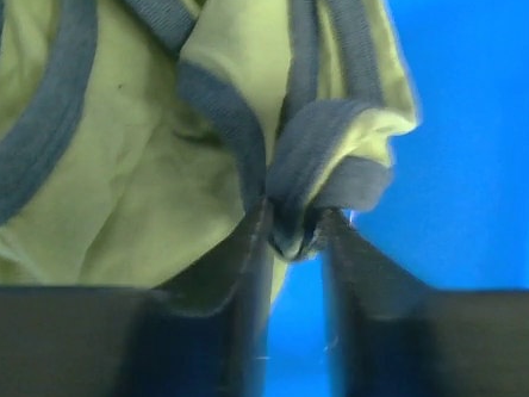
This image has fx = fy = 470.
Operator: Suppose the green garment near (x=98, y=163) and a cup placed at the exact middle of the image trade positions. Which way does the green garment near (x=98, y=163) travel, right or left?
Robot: Right.
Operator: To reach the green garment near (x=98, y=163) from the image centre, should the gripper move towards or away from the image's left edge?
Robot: Towards.
